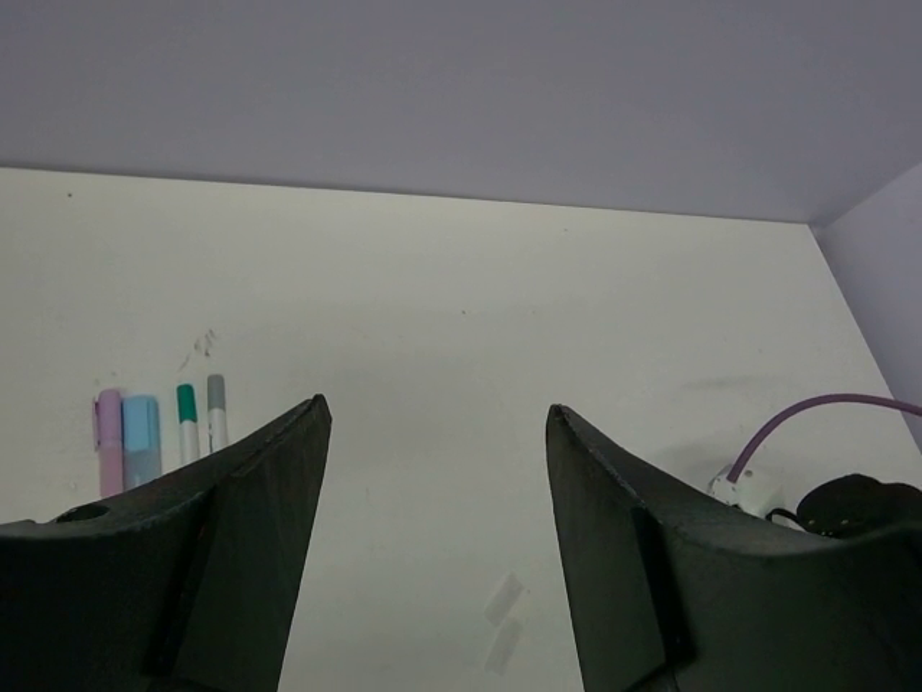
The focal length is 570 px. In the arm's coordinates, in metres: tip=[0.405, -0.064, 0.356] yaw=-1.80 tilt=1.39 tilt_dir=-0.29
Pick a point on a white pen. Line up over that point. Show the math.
White pen: pixel (216, 381)
Going straight down, the gripper lands at: (304, 571)
Offset right in the picture ~ -0.093 m
Offset up in the picture ~ 0.143 m
Picture right, in the arm's axes = (cos(yaw), sin(yaw)) = (cos(-1.80), sin(-1.80)) = (-0.227, -0.974)
Picture up, in the arm's axes = (-sin(yaw), cos(yaw)) = (0.974, -0.227)
Move = offset right * picture right + offset up * picture up = -0.093 * (-0.227, -0.974) + 0.143 * (0.974, -0.227) = (0.160, 0.058) m
Goal = tip + move = (0.405, -0.064) + (0.160, 0.058) = (0.565, -0.006) m
Distance to move = sqrt(0.160**2 + 0.058**2) = 0.170 m
Lined up before moving (within 0.02 m)? 0.170 >= 0.02, so no
